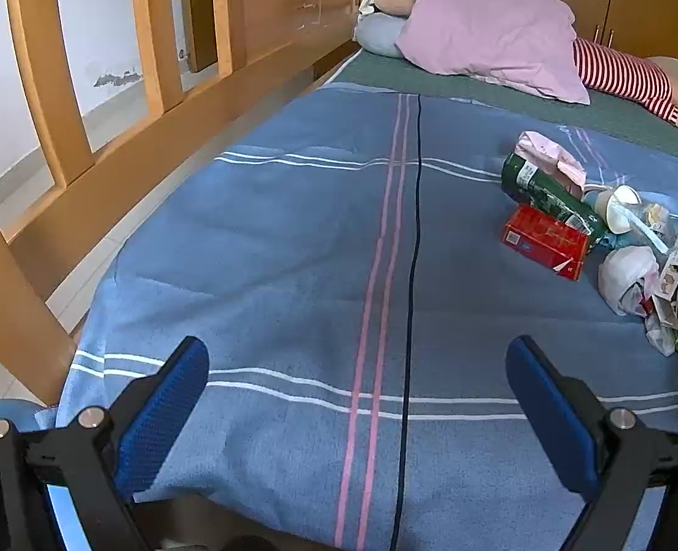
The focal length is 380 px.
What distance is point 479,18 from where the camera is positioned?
0.709 meters

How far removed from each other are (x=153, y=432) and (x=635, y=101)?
1.301 m

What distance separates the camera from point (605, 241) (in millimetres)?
348

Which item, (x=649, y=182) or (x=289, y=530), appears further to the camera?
(x=649, y=182)

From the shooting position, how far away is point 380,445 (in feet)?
0.741

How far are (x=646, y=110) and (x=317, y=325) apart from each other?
1.172m

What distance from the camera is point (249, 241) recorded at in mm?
352

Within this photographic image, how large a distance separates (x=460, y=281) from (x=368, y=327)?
0.098 metres

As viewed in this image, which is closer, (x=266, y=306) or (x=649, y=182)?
(x=266, y=306)

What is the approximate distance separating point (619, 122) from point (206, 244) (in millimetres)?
906

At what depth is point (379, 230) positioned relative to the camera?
1.199ft

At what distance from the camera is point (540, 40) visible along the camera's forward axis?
2.297 ft

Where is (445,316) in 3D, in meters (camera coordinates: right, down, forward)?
(0.086, 0.034, 0.297)

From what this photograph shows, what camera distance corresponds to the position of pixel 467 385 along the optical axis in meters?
0.255

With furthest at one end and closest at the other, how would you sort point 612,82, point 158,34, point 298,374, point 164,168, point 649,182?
point 612,82 > point 649,182 > point 164,168 > point 158,34 > point 298,374

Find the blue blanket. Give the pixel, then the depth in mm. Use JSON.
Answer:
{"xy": [309, 239], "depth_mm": 356}

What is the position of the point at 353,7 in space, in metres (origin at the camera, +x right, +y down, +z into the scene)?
(0.031, -0.707, 0.818)

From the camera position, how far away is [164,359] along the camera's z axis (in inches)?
10.09
